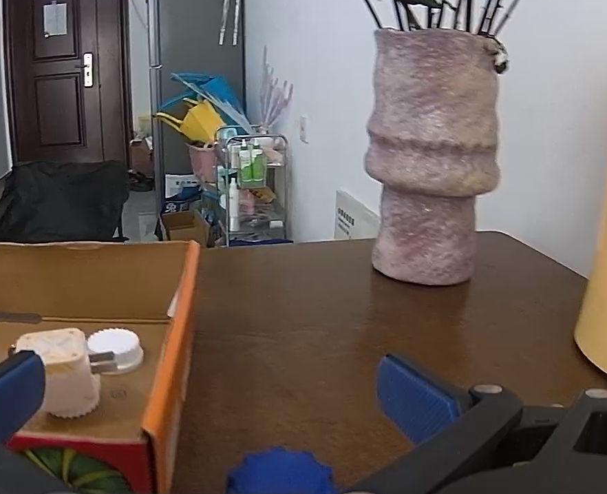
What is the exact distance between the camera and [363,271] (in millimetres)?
524

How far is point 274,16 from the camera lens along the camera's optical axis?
82.93 inches

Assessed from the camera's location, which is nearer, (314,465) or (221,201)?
(314,465)

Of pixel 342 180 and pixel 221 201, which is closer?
pixel 342 180

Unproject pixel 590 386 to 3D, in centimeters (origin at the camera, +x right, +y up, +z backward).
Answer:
(21.6, -10.1, -32.7)

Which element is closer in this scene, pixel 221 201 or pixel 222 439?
pixel 222 439

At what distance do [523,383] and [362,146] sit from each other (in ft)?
3.524

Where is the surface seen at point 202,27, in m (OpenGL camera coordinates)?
(-0.547, 1.264, -2.717)

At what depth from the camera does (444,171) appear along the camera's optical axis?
0.440 metres

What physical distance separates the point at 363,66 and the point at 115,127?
3.585 meters

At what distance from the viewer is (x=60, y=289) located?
377mm

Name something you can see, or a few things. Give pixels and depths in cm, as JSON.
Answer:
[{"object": "open cardboard box", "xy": [167, 393], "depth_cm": 20.0}, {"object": "white cap", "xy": [115, 349], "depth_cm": 32.4}, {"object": "cream plug adapter", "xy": [64, 368], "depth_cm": 24.9}, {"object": "blue ridged cap", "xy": [281, 472], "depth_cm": 23.1}]

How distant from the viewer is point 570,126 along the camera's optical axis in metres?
0.606

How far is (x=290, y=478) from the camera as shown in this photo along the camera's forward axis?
0.745 feet

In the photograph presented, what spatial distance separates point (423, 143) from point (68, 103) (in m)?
4.428

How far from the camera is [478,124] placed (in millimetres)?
432

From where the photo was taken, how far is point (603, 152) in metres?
0.552

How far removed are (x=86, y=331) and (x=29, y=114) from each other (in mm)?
4468
